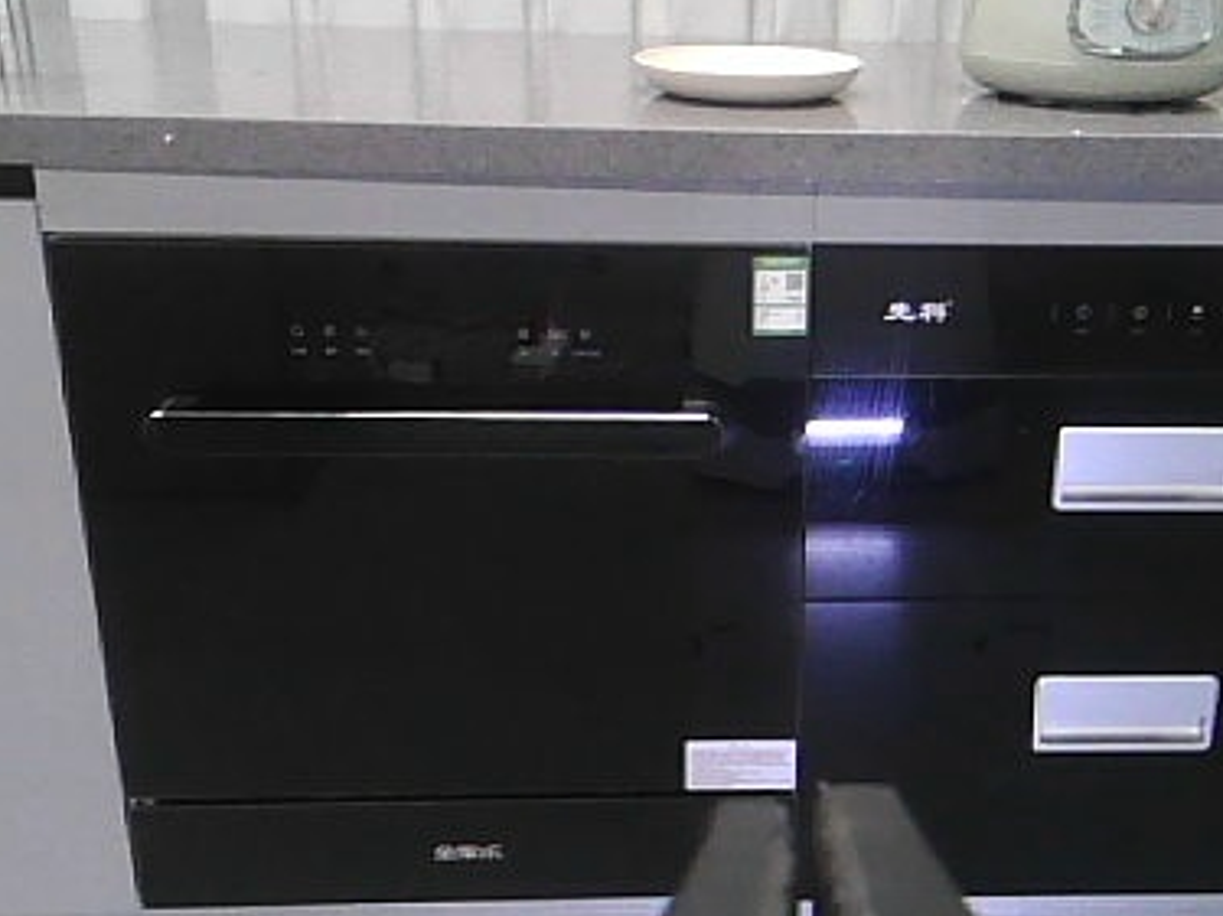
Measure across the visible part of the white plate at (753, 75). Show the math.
Actual size ~ 18.0 cm
Edge pixels: (636, 71), (855, 79)
Apparent size = sqrt((855 - 636)**2 + (79 - 71)**2) = 219 px
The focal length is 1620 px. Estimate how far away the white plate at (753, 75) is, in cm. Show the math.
Depth = focal length * actual size / apparent size = 1620 * 18.0 / 219 = 133.2 cm
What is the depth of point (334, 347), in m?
1.277
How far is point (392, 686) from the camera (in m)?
1.386
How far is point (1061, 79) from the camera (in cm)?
133.1
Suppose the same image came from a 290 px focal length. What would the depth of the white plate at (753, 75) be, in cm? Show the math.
Depth = focal length * actual size / apparent size = 290 * 18.0 / 219 = 23.8 cm
